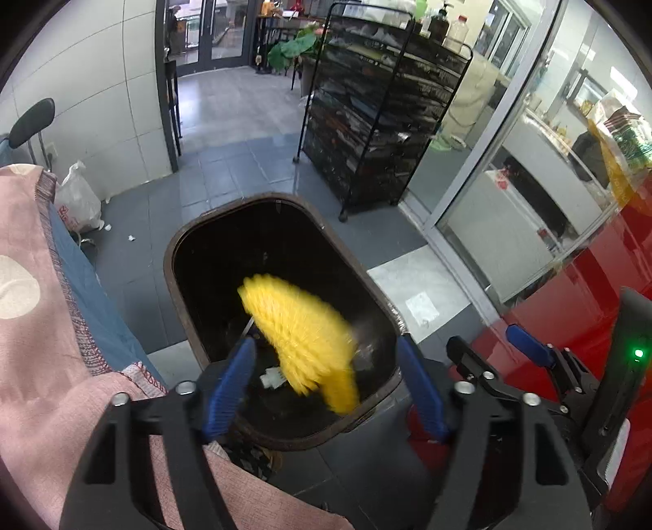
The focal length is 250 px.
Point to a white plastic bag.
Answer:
[78, 204]

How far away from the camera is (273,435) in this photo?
199 millimetres

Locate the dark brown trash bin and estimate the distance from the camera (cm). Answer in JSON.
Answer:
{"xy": [281, 199], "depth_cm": 33.6}

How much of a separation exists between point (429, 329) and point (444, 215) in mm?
510

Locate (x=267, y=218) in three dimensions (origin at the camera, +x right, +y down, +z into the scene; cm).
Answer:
(-8.9, -8.2, 35.6)

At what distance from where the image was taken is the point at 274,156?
1.25 metres

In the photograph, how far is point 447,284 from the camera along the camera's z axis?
101.9 cm

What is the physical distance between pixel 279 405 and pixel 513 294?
39.17 inches

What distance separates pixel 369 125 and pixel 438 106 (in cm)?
30.4

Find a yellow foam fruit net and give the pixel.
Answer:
(302, 334)

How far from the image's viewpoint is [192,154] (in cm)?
116.6

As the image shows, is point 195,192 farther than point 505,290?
Yes

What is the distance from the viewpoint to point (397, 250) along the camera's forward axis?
105.6 centimetres

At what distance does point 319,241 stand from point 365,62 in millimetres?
753

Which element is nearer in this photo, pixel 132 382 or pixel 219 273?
pixel 132 382

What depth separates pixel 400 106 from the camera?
0.66 m

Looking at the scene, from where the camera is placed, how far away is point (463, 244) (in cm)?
102.4

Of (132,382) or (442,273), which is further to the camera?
(442,273)

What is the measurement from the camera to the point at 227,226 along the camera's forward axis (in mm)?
328

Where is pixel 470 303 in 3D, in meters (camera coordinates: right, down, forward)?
(0.644, 0.131, 0.990)
